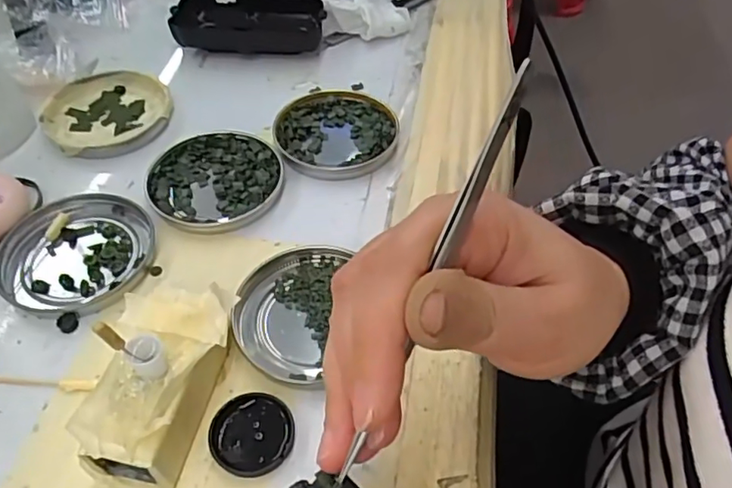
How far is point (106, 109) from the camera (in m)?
0.380
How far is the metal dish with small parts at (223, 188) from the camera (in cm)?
34.6
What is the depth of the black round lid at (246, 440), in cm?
25.2
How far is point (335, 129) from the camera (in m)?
0.371
